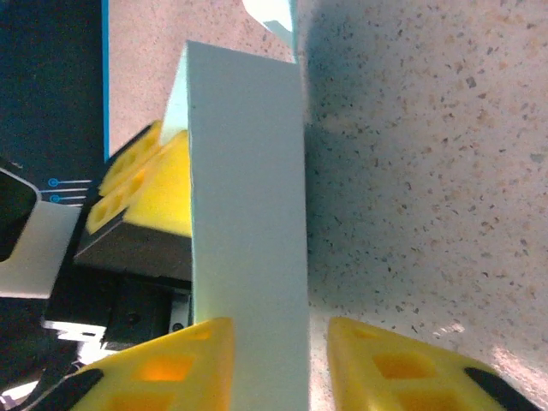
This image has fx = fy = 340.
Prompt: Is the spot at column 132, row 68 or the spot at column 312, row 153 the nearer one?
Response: Between the spot at column 312, row 153 and the spot at column 132, row 68, the nearer to the camera turns out to be the spot at column 312, row 153.

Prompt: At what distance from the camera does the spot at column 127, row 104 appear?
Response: The spot at column 127, row 104 appears at a camera distance of 52.3 cm.

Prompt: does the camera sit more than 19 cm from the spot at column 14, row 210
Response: no

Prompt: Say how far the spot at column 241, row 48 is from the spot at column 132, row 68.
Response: Measured point to point, the spot at column 241, row 48 and the spot at column 132, row 68 are 29.7 cm apart.

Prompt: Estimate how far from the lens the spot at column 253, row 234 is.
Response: The camera sees the spot at column 253, row 234 at a depth of 10.0 cm.

